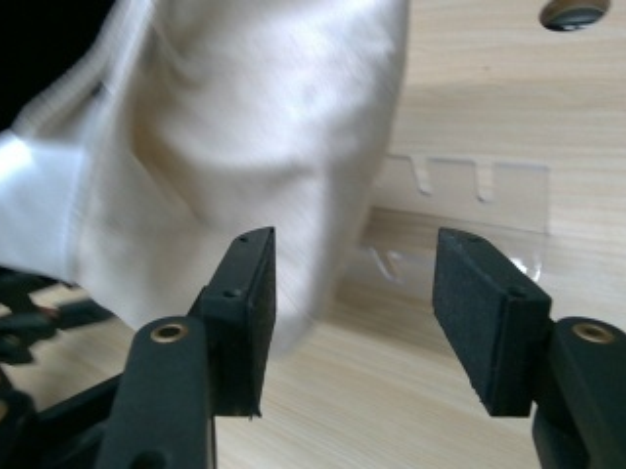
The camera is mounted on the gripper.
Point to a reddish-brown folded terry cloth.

no reddish-brown folded terry cloth in view

Locate the bag with one point.

(x=200, y=147)

Need depth of the rack @ (x=474, y=192) from the camera. In millimeters, please. Digits only.

302

